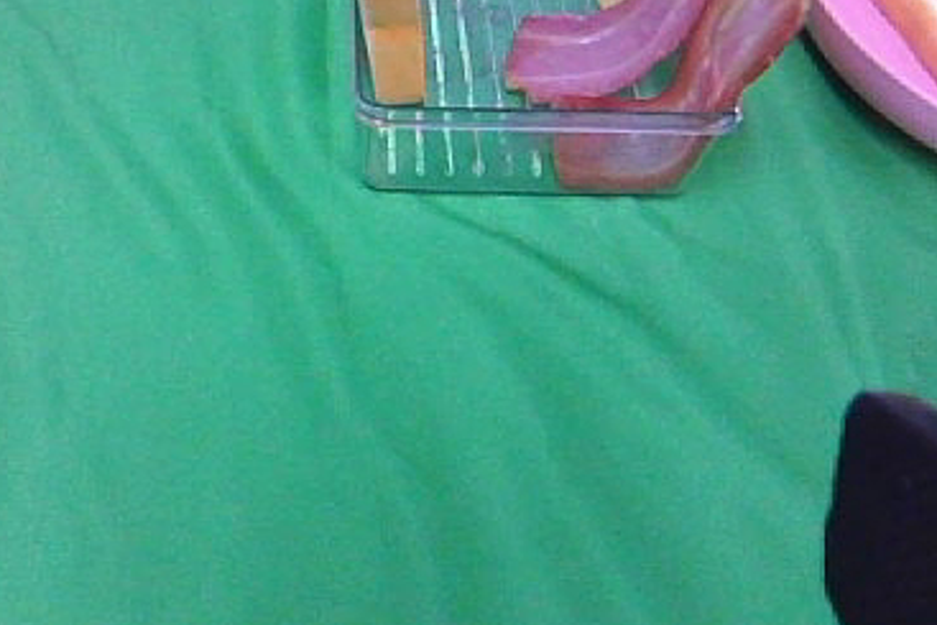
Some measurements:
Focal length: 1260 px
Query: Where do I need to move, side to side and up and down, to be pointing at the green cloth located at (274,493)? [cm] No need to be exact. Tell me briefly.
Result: You'd go 1 cm to the left and 16 cm down.
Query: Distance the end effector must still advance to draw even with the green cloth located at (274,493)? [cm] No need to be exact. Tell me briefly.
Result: 22 cm more.
